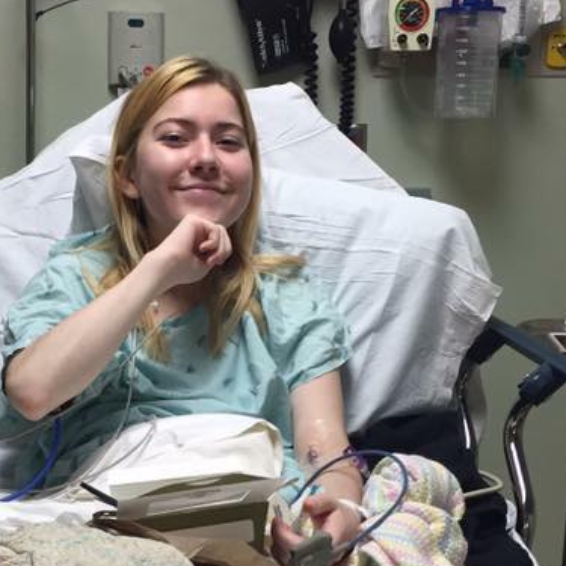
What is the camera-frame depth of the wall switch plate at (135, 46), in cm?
237.3
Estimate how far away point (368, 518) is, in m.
1.399
